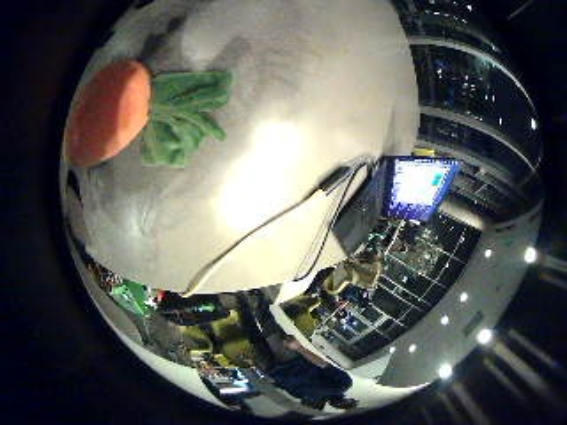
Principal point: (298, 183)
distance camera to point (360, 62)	6.7 inches
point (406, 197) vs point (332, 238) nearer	Point (332, 238)
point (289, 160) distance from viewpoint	6.1 inches
